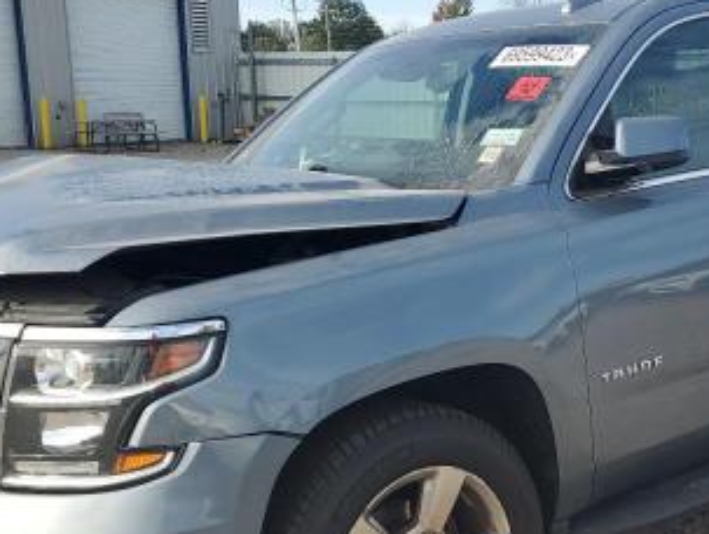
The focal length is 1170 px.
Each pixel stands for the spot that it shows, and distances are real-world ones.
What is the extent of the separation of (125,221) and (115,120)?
24.5 meters

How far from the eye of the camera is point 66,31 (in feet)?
88.2

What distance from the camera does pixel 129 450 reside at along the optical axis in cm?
259

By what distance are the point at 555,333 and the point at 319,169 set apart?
3.75 feet

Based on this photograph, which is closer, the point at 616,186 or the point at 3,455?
the point at 3,455

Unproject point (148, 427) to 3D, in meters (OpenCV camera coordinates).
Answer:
(-0.45, 0.35, 2.58)

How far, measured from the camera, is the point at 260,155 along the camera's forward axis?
4325 mm

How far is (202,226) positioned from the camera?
9.31 ft

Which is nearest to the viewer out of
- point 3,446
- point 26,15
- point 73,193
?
point 3,446

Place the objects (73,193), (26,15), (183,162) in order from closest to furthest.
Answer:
(73,193) < (183,162) < (26,15)

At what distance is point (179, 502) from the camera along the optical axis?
8.41 ft

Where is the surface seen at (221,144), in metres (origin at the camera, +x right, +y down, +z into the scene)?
(-3.18, -2.94, 29.07)

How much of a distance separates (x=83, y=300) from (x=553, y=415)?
1275 millimetres

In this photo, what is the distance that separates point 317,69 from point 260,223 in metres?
28.2

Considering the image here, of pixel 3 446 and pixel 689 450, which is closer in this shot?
pixel 3 446

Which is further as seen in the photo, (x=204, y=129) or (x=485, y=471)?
(x=204, y=129)

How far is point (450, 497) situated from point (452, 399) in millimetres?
318

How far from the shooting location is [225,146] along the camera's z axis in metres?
28.3

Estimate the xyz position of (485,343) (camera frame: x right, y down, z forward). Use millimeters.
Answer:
(339, 197, 3002)

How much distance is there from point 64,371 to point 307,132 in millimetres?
1873

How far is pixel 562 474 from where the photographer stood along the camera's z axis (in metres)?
3.24

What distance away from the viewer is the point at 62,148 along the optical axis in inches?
1009

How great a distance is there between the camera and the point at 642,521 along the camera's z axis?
11.0 ft
